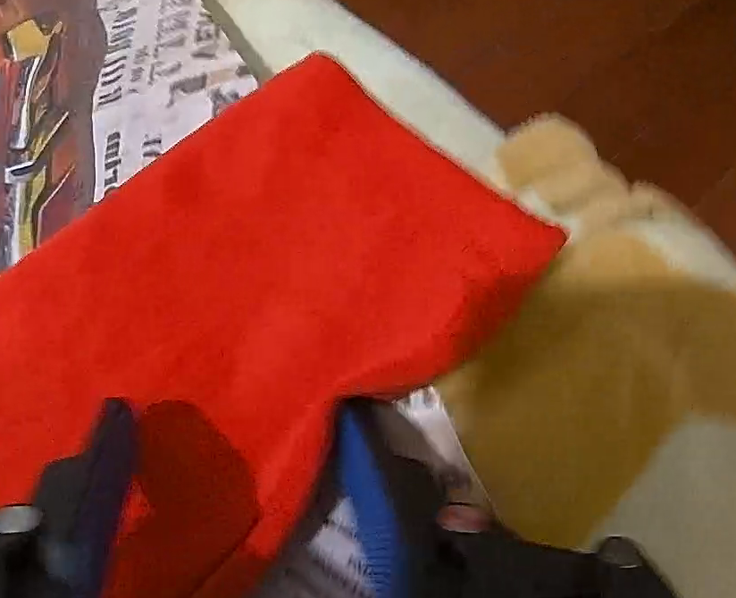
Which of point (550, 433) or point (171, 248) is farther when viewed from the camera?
point (171, 248)

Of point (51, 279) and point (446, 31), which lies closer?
point (51, 279)

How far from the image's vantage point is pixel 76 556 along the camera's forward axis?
0.06m

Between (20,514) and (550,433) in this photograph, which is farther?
(550,433)

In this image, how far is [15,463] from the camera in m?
0.10

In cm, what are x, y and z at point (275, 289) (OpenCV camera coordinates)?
(-2.2, -0.2, 12.9)

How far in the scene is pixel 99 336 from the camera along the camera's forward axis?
0.396 feet

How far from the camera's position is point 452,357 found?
11.8 centimetres

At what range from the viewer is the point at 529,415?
0.381ft

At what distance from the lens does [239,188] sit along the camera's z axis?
14.5 centimetres

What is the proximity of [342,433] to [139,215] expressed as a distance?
0.268ft

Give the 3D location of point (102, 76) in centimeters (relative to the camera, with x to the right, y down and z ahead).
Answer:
(-11.4, -10.0, 20.9)

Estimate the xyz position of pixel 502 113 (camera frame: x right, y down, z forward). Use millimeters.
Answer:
(201, -256, 738)

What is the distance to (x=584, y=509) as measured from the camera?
10.7cm

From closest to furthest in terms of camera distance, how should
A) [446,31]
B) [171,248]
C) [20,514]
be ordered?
[20,514]
[171,248]
[446,31]

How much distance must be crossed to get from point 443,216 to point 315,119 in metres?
0.05

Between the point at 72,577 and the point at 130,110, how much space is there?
0.601 ft

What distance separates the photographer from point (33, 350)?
0.382 ft

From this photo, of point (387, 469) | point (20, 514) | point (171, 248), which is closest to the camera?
point (20, 514)

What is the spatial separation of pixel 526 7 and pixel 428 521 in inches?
36.06

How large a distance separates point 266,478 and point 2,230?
17.5 cm

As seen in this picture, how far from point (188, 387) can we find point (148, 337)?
1.7 centimetres

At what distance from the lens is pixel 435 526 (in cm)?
7.6
